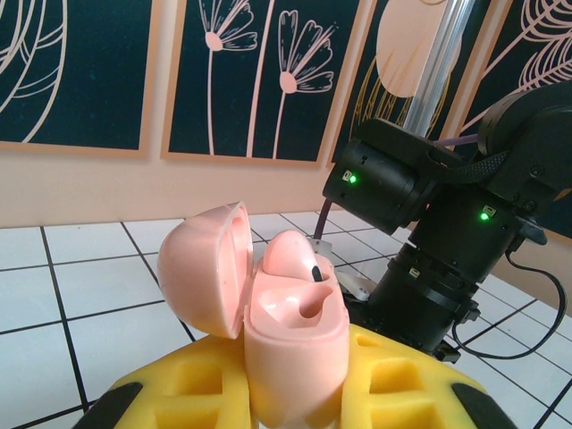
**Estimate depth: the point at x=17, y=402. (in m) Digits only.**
0.249

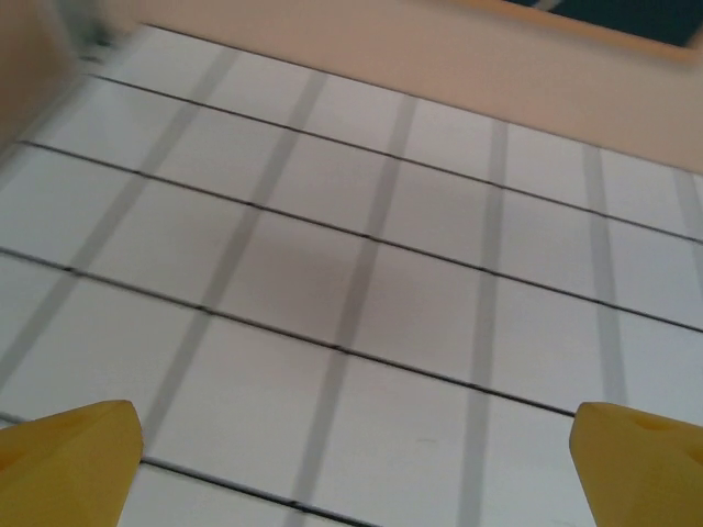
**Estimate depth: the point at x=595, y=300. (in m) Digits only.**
0.354

